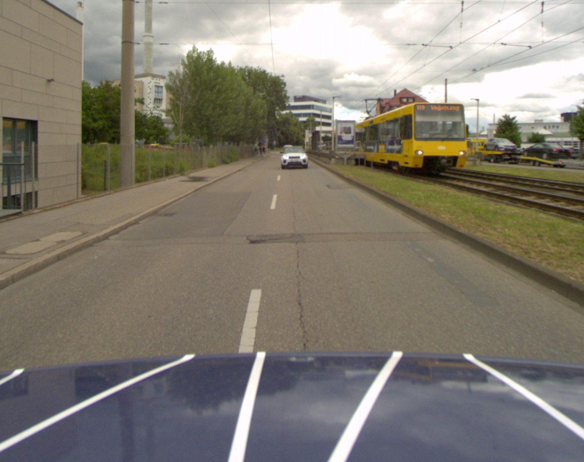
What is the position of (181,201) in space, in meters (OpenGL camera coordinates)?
(-3.61, 0.94, -12.76)

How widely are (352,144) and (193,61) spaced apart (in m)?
14.7

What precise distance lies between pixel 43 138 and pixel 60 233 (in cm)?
967

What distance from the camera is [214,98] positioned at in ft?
103

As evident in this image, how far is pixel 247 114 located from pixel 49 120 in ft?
111

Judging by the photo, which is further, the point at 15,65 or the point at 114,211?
the point at 15,65

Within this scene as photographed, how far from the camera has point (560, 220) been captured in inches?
379

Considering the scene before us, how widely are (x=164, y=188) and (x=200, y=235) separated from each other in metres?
8.48

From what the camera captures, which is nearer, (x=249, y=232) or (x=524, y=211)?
(x=249, y=232)

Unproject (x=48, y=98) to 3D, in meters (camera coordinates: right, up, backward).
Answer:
(-9.93, 5.28, -14.99)

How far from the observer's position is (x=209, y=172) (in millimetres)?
25416

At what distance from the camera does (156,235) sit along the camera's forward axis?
8.33 meters

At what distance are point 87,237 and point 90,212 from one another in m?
2.65

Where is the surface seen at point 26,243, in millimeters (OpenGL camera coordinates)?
(-4723, -219, -6991)

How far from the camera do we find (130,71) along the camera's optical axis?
15.5m

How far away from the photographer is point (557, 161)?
117 ft

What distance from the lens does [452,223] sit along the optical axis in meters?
8.56

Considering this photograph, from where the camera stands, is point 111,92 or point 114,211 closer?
point 114,211

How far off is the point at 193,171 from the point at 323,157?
14688 millimetres

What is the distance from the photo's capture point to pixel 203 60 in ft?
103

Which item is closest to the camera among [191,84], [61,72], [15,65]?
[15,65]

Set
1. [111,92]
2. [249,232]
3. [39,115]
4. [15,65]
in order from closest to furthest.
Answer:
[249,232], [15,65], [39,115], [111,92]

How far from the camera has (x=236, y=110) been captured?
126ft
